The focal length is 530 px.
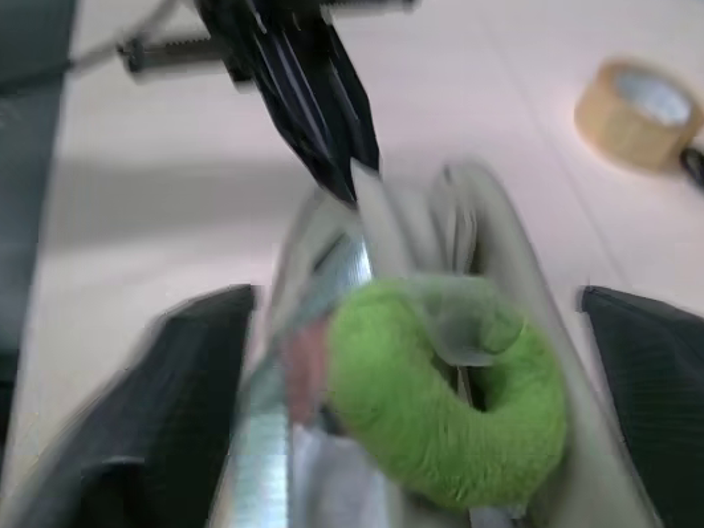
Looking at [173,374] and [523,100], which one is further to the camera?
[523,100]

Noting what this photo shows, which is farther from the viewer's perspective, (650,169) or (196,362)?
(650,169)

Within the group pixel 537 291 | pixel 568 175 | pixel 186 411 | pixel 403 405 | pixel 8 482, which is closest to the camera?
pixel 186 411

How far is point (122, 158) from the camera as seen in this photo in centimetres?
36.9

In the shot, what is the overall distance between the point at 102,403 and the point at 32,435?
0.24 metres

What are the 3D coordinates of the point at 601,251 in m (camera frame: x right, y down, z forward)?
(0.191, -0.010, 0.393)

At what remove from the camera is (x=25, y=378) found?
27.7 centimetres

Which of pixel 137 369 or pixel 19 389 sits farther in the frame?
pixel 19 389

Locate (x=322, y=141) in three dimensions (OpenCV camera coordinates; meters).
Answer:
(-0.010, -0.043, 0.182)

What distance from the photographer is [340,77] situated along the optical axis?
19.2 cm

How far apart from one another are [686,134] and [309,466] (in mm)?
440

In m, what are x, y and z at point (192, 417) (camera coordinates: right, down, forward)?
(-0.021, 0.020, 0.069)

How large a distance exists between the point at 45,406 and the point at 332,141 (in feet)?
0.68

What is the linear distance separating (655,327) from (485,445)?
39mm

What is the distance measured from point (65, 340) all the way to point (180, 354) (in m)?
0.26

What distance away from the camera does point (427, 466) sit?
9.3 cm

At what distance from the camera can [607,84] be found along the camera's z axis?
469mm

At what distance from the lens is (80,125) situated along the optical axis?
381mm

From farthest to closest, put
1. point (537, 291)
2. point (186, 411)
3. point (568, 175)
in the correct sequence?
point (568, 175)
point (537, 291)
point (186, 411)

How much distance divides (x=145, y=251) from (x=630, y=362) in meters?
0.30

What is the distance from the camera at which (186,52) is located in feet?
0.66

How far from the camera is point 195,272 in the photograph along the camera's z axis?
1.069ft

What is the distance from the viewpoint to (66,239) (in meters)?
0.33
